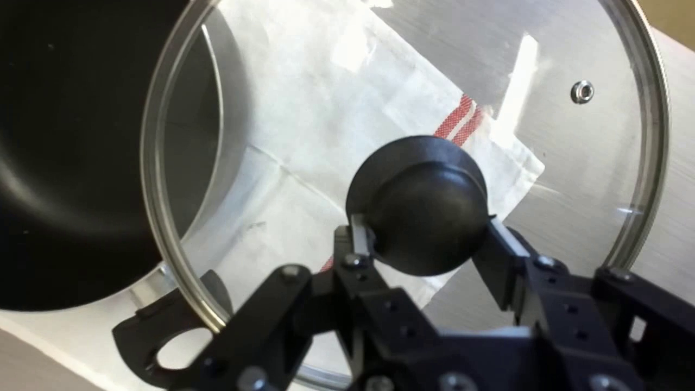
**Question:** Can you tell how far the point at (x=123, y=242) is from the camera?
**Answer:** roughly 323 mm

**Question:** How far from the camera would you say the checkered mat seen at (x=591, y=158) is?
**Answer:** no checkered mat in view

**Question:** In the actual world, the point at (x=354, y=36) is how far from the pot seen at (x=81, y=163)?
**Answer:** roughly 241 mm

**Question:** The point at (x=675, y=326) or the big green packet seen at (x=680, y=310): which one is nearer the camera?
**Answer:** no big green packet visible

